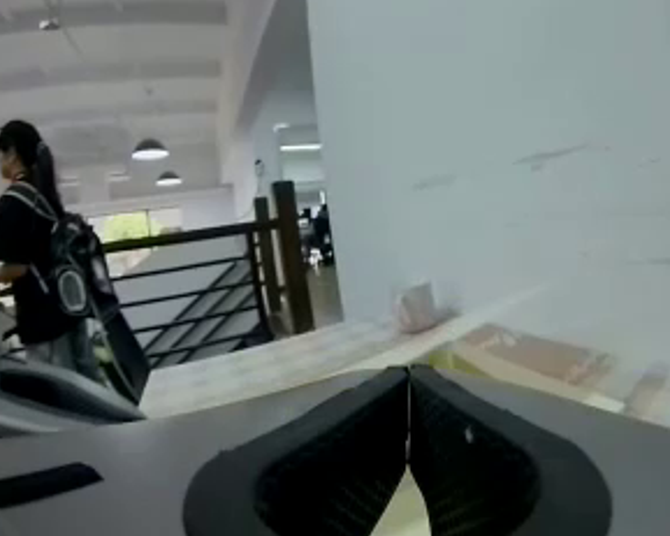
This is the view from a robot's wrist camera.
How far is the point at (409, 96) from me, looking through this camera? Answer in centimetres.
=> 71.0 centimetres
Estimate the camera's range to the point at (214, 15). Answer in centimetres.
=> 364.0 centimetres
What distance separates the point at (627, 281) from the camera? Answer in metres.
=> 0.348 metres
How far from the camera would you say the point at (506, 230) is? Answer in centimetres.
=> 53.2 centimetres
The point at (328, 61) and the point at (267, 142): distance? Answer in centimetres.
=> 334.5 centimetres
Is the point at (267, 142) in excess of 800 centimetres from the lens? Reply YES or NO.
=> NO
